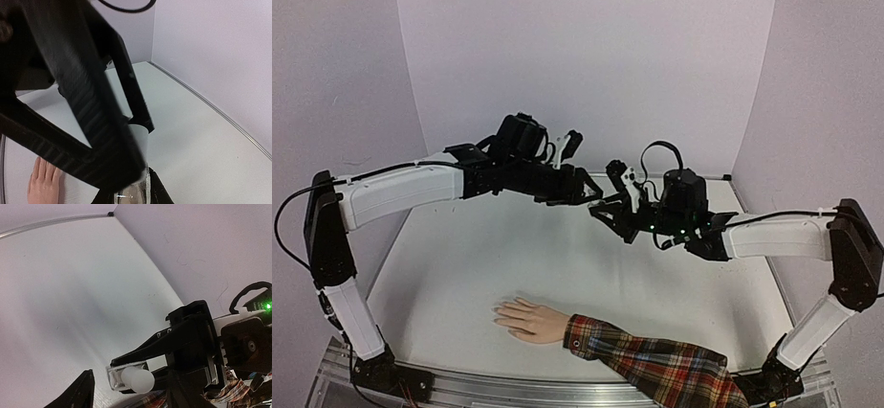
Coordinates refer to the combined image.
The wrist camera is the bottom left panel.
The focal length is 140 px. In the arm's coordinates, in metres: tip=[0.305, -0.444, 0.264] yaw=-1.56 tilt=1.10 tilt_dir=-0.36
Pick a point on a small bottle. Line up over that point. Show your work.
Small bottle: at (114, 378)
Going straight down, the gripper lands at: (124, 376)
Offset right in the image ≈ -0.002 m
Offset up in the image ≈ -0.002 m
Image right, in the arm's axes = (cos(yaw), sin(yaw)) = (cos(-1.56), sin(-1.56)) = (0.011, -1.000)
Image up, in the arm's axes = (-sin(yaw), cos(yaw)) = (1.000, 0.011)
Move = offset right × image right + offset up × image up = -0.002 × (0.011, -1.000) + (-0.002) × (1.000, 0.011) = (-0.002, 0.002) m
Goal = tip + move = (0.305, -0.444) + (-0.002, 0.002) = (0.303, -0.442) m
Length of the move = √((-0.002)² + 0.002²) = 0.003 m
Lined up before moving (within 0.02 m)? 0.003 < 0.02, so yes
